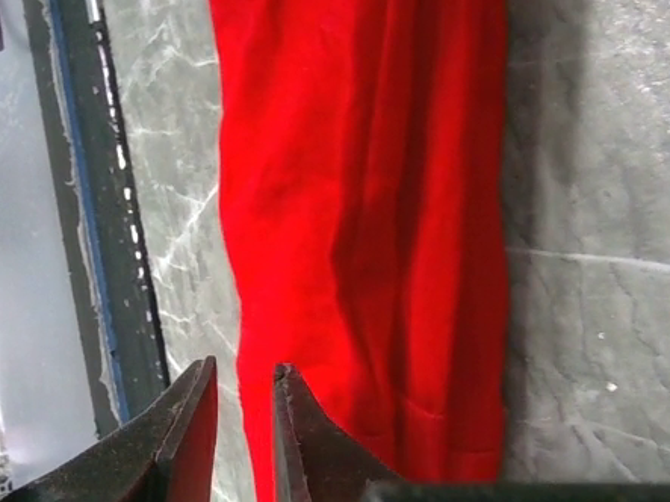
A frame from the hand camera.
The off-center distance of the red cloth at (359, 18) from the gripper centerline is 24 millimeters to the right.
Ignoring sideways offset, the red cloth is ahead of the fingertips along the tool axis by 43 millimeters.
